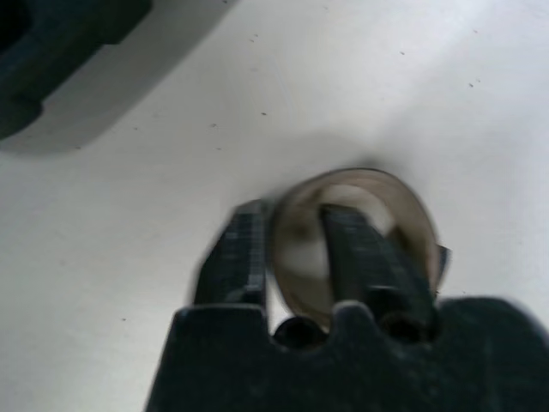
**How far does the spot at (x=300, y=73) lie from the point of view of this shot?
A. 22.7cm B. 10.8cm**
B

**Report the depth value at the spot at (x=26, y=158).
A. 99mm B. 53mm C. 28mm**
A

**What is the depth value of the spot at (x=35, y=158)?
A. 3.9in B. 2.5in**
A

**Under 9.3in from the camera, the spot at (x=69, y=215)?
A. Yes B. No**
A

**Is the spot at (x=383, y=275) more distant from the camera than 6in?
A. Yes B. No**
B

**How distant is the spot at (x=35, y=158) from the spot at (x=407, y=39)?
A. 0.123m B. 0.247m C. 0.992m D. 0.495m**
A

